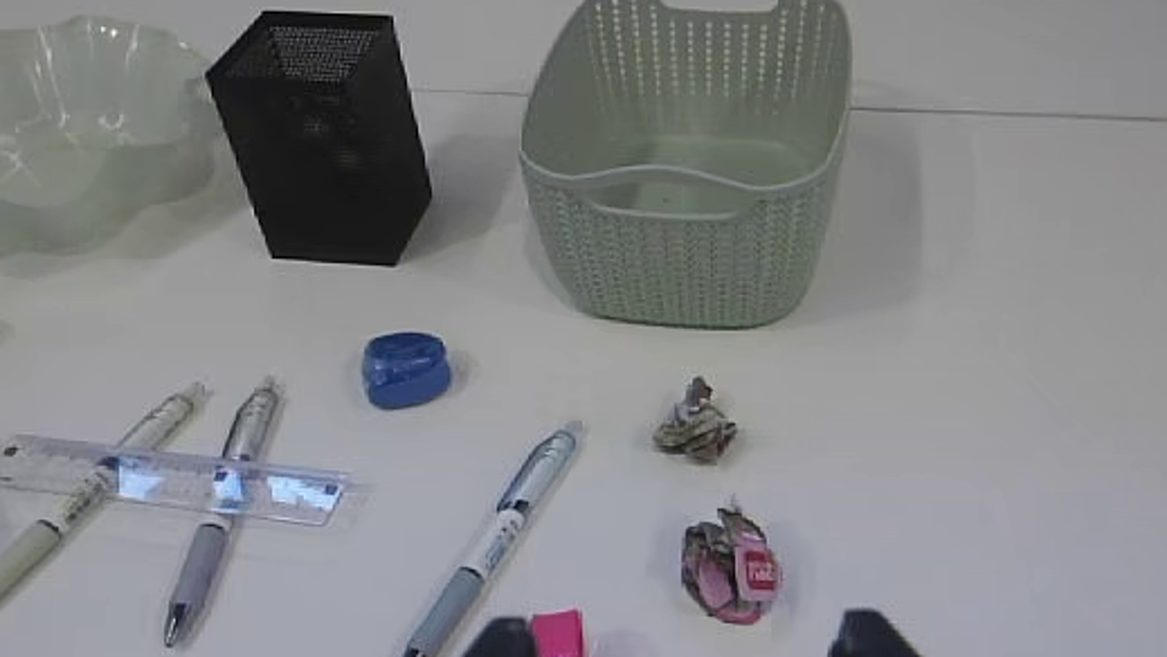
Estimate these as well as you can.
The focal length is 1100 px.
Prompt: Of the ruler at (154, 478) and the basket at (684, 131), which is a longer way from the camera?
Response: The basket

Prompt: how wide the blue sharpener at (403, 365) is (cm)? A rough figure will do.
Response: 4 centimeters

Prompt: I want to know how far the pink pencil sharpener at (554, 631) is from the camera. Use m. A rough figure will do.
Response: 0.39 meters

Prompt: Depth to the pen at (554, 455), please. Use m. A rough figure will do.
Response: 0.49 meters

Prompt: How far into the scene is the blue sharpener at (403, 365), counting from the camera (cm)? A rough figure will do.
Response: 51 centimeters

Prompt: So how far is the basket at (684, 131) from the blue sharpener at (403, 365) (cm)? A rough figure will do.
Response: 26 centimeters

